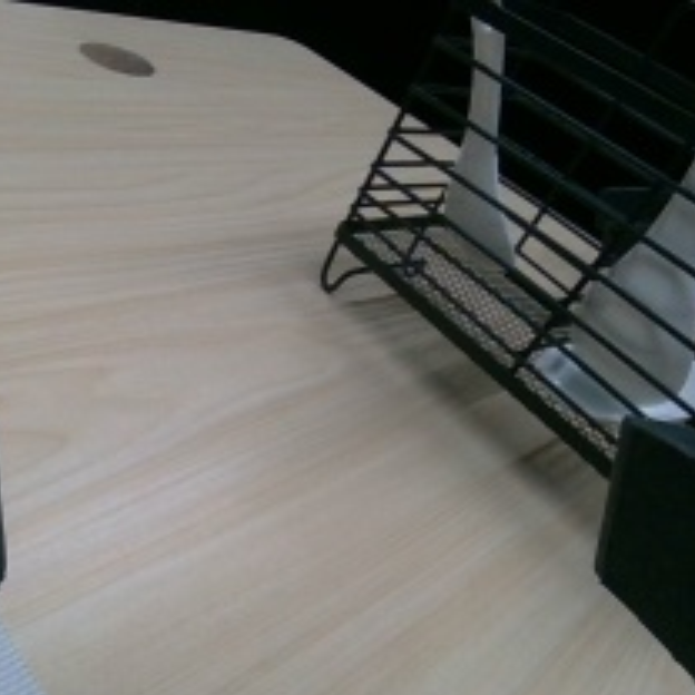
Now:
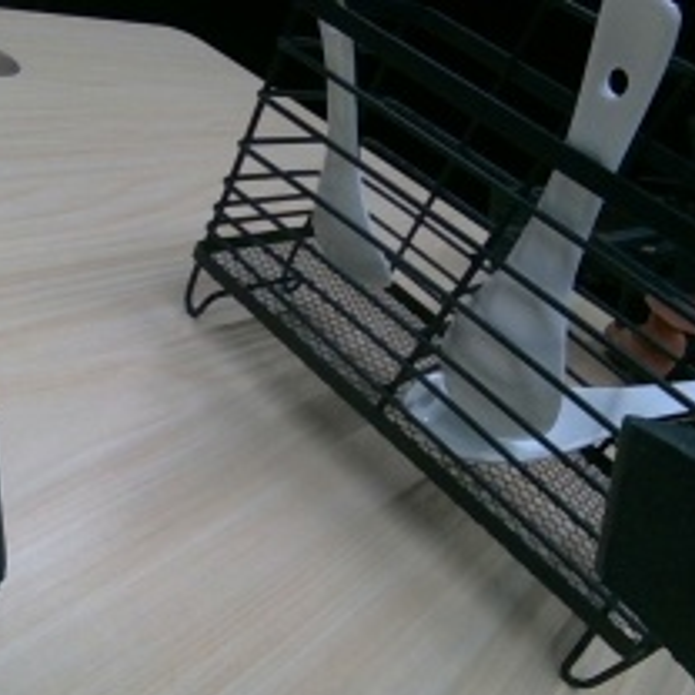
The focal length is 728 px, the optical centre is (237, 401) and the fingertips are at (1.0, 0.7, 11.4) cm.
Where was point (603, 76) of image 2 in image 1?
out of view
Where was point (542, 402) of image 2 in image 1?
[675, 368]
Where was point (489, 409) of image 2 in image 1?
[624, 371]
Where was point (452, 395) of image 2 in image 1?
[586, 360]
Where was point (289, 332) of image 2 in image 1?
[427, 303]
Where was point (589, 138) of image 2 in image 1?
out of view
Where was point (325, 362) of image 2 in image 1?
[463, 330]
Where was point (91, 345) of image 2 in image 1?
[245, 310]
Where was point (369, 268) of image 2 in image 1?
[506, 248]
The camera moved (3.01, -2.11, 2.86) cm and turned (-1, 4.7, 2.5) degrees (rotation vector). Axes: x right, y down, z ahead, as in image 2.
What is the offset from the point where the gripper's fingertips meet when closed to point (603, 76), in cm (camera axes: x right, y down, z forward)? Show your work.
In image 1: out of view, so can't triangulate
Depth: about 16.6 cm
Right of the camera = (x - centre x) * depth / focal length = (603 - 237) * 16.6 / 728 = 8.3 cm
Down from the camera = (y - centre y) * depth / focal length = (76 - 401) * 16.6 / 728 = -7.4 cm
Offset = (right, down, depth) - fingertips = (8.3, -7.4, 16.6) - (1.0, 0.7, 11.4) = (7.3, -8.1, 5.2) cm
Between the fingers? no
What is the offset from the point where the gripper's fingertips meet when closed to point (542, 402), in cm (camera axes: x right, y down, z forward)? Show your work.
In image 1: (675, 368)
Lens distortion: small
With the camera's turn undone = (675, 368) rotated by (1, -4.7, -2.5) degrees = (596, 340)
Shift in y = 340 - 402 = -62 px
Pixels from centre = 340 - 401 = -61 px
Depth = (focal length * move down - pixels from centre * move ahead) / shift = (728 * (-2.11) - (-61) * 2.86) / (-62) = (-1536.08 - (-174.46)) / (-62) = -1361.62 / (-62) = 22.0 cm
Right of the camera = (x - centre x) * depth / focal length = (542 - 237) * 22.0 / 728 = 9.2 cm
Down from the camera = (y - centre y) * depth / focal length = (402 - 401) * 22.0 / 728 = 0.0 cm
Offset = (right, down, depth) - fingertips = (9.2, 0.0, 22.0) - (1.0, 0.7, 11.4) = (8.2, -0.7, 10.6) cm
Between the fingers? no
